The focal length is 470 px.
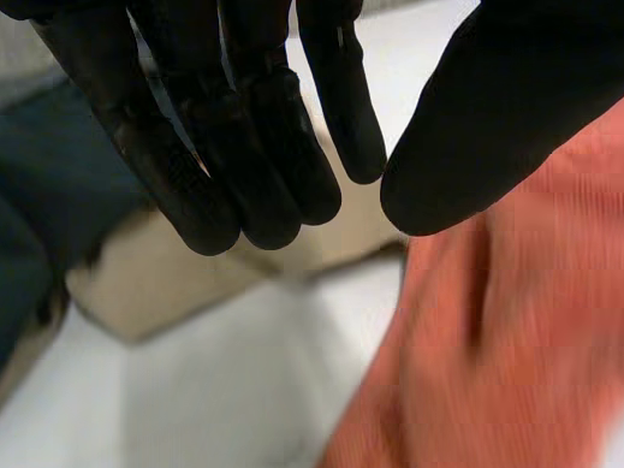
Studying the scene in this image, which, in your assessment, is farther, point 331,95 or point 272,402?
point 272,402

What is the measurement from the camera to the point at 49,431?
20.5cm

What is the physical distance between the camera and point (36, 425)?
8.19 inches

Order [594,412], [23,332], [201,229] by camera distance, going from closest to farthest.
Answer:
[201,229]
[594,412]
[23,332]

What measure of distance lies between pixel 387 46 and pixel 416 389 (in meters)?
0.466

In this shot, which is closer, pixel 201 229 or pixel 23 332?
pixel 201 229

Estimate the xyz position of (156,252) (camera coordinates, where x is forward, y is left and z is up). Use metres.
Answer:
(0.267, 0.087, -0.010)

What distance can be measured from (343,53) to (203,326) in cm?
15.2

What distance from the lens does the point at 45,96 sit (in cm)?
39.0

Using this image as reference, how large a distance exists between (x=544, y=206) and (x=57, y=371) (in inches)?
10.38

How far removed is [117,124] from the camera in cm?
11.4

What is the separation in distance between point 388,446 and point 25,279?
0.190m

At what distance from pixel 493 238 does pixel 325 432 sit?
128 mm

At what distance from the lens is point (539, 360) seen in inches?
7.53

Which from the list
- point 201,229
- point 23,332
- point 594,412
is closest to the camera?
point 201,229

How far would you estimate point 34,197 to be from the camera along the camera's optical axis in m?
0.239

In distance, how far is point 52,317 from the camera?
0.829 feet

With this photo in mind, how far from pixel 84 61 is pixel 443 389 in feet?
0.548

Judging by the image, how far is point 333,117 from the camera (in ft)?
0.474

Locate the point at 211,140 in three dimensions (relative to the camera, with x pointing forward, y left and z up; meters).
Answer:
(0.118, 0.025, 0.023)

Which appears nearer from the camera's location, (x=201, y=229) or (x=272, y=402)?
(x=201, y=229)

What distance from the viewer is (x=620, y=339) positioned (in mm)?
191

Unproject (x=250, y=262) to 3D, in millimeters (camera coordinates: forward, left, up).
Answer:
(263, 34, -16)
